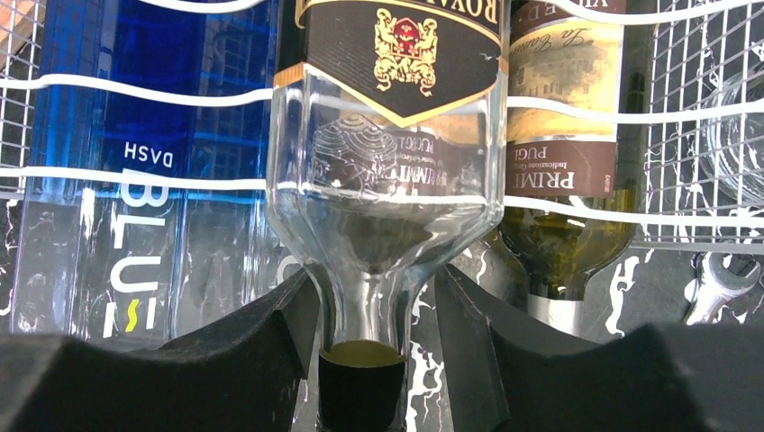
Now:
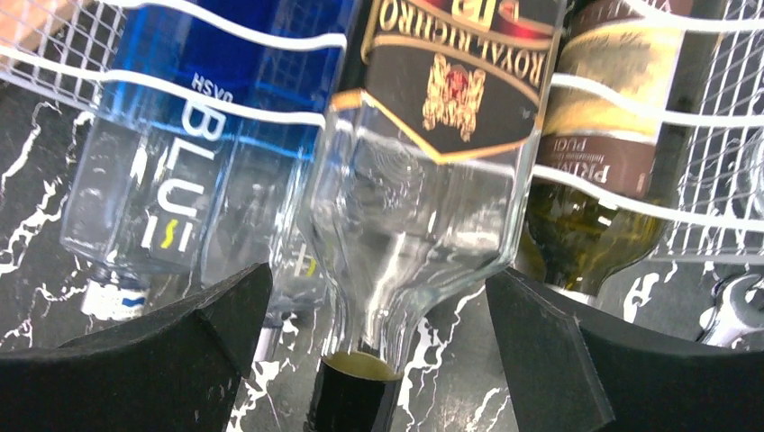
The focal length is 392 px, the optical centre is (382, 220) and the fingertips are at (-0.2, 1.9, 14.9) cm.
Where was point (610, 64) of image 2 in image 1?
[556, 65]
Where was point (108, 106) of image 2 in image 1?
[38, 187]
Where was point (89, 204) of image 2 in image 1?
[38, 291]
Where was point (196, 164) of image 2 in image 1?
[147, 235]
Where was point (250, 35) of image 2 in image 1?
[174, 99]
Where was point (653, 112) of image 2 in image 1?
[606, 116]
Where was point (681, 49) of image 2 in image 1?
[623, 42]
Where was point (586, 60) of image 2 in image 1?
[531, 63]
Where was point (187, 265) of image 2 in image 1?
[160, 339]
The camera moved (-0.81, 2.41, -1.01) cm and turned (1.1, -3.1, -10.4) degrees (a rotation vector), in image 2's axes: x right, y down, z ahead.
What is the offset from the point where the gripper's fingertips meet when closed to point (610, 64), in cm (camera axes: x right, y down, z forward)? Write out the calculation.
Match in image 1: (556, 65)
Lens distortion: small
With the camera's turn undone = (556, 65) rotated by (-1.1, 3.1, 10.4) degrees = (606, 106)
Disparity in y = 106 − 64 = 42 px
Pixels from centre = 106 − 220 = -114 px
Depth = (focal length × move down − pixels from centre × move ahead) / disparity = (392 × 2.41 − (-114) × (-1.01)) / 42 = (944.72 − 115.14) / 42 = 829.58 / 42 = 19.8 cm
Right of the camera ≈ 11.7 cm
Down from the camera ≈ -8.0 cm
Offset = (right, down, depth) − fingertips = (11.7, -8.0, 19.8) − (-0.2, 1.9, 14.9) = (11.9, -9.9, 4.9) cm
Is that point where the fingertips would close? no
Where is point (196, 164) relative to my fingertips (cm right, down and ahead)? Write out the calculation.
Match in image 1: (147, 235)
Lens distortion: small
With the camera's turn undone = (147, 235) rotated by (-1.1, 3.1, 10.4) degrees = (175, 202)
Disparity in y = 202 − 164 = 38 px
Pixels from centre = 202 − 220 = -18 px
Depth = (focal length × move down − pixels from centre × move ahead) / disparity = (392 × 2.41 − (-18) × (-1.01)) / 38 = (944.72 − 18.18) / 38 = 926.54 / 38 = 24.4 cm
Right of the camera = (x − centre x) × depth / focal length = (196 − 382) × 24.4 / 392 = -11.6 cm
Down from the camera = (y − centre y) × depth / focal length = (164 − 220) × 24.4 / 392 = -3.5 cm
Offset = (right, down, depth) − fingertips = (-11.6, -3.5, 24.4) − (-0.2, 1.9, 14.9) = (-11.4, -5.4, 9.5) cm
Is that point where the fingertips would close? no
